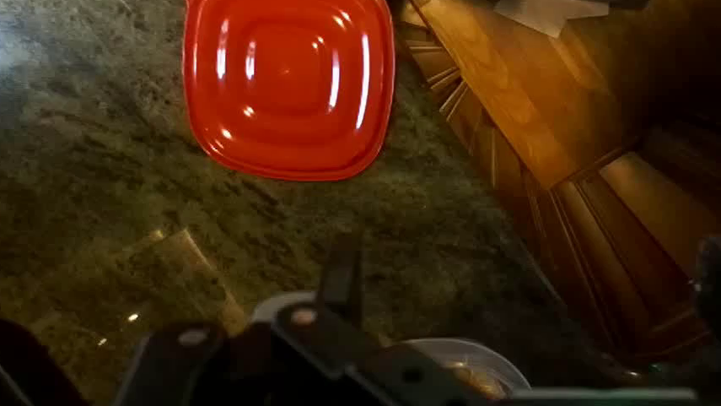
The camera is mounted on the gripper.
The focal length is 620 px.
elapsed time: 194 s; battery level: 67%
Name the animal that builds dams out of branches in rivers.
The beaver

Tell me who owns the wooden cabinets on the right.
The photo can't show who owns the cabinets.

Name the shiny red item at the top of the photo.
A red plastic lid

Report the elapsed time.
194 s

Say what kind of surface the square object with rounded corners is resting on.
It is resting on a dark green, mottled stone-like countertop.

Which is closer to where the photo was taken from, the spot at (213,155) or the spot at (535,56)? Return JSON.
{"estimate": "spot at (213,155)"}

